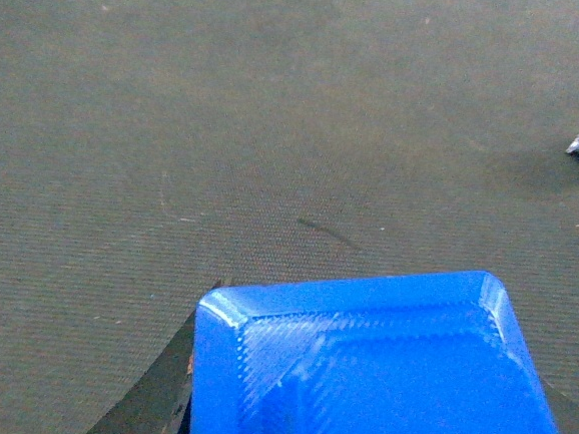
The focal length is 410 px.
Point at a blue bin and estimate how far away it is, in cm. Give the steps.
Position in the image: (415, 356)
Edge pixels: (194, 355), (529, 355)
Span in pixels = 529 - 194 = 335 px
Actual span ~ 5.2 cm
Depth = focal length * actual span / span in pixels = 410 * 5.2 / 335 = 6.4 cm
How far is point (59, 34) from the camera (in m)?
0.339
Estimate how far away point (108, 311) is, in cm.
18.8
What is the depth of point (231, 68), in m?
0.317
